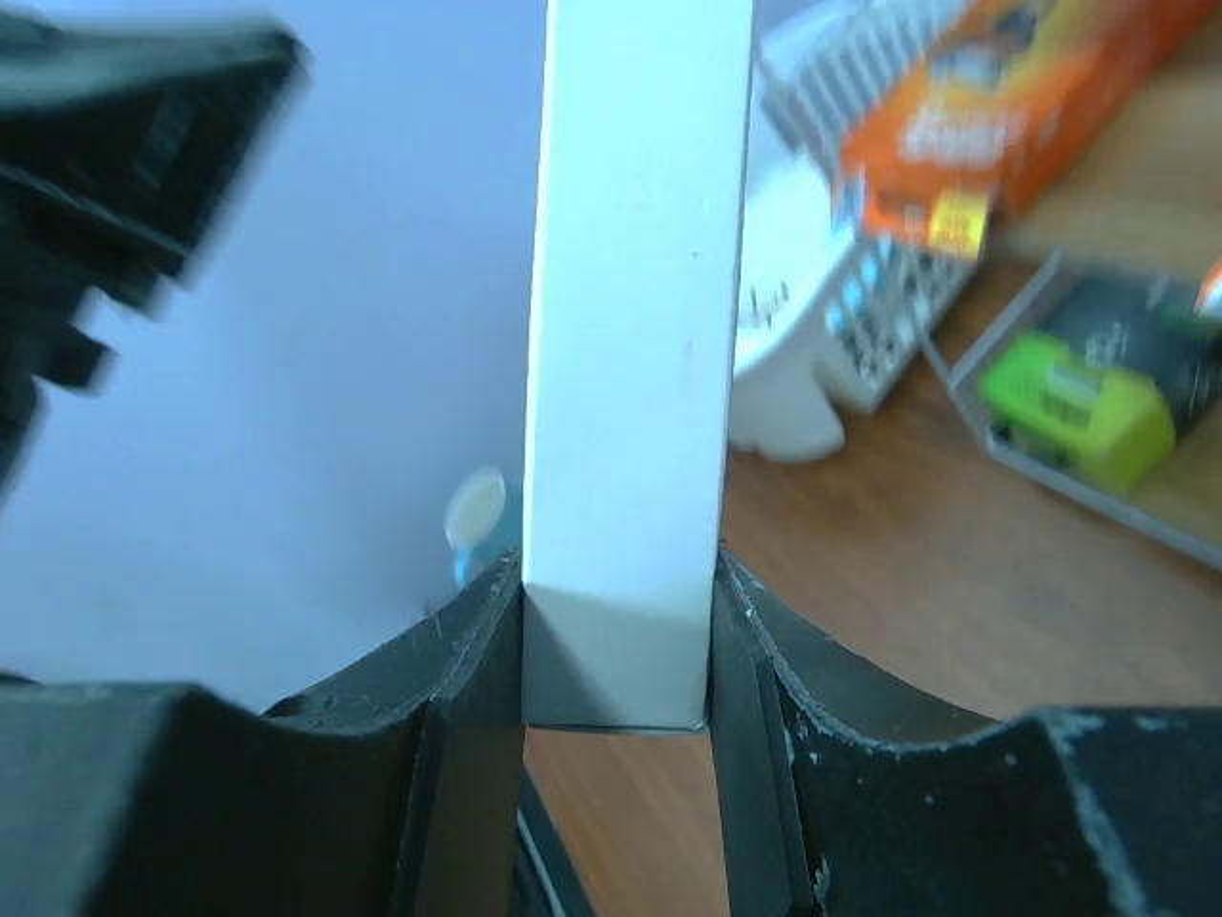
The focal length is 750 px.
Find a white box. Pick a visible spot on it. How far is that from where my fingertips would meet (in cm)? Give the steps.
Where the fingertips would meet: at (619, 560), depth ≈ 14.9 cm
White box: at (646, 81), depth ≈ 11.5 cm
Forward = object depth − fingertip depth = 11.5 − 14.9 = -3.4 cm
Right of the fingertips ≈ 0.4 cm
Down from the fingertips ≈ -7.8 cm
Distance = √(forward² + right² + down²) = √((-3.4)² + 0.4² + (-7.8)²) = 8.5 cm
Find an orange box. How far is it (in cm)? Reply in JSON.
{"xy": [1012, 94], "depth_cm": 30.8}
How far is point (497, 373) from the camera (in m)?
0.804
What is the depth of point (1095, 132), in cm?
29.6
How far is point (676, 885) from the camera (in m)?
0.522
